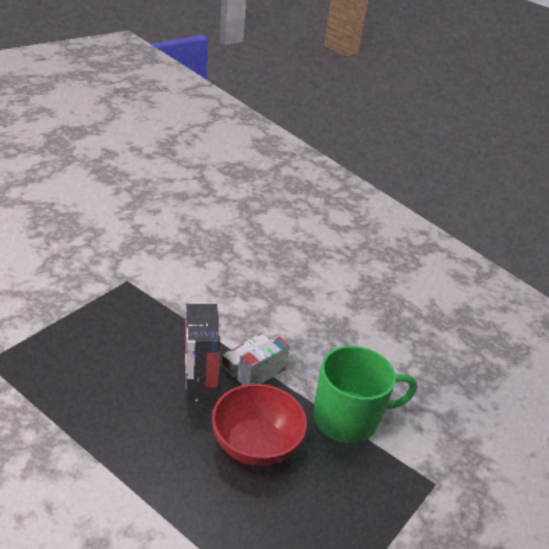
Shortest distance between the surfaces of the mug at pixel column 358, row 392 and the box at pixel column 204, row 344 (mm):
127
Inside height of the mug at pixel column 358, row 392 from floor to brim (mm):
80
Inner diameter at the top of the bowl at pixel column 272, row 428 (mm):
109
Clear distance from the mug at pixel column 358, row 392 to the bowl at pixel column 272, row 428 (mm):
26
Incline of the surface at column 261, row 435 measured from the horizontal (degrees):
0
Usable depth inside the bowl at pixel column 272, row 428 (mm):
42
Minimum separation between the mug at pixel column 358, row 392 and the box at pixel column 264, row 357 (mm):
65
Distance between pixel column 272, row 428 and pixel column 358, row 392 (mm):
136
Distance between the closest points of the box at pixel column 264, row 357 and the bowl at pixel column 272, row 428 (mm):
31
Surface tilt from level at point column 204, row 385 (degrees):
90
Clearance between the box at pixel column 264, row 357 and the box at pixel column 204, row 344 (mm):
31
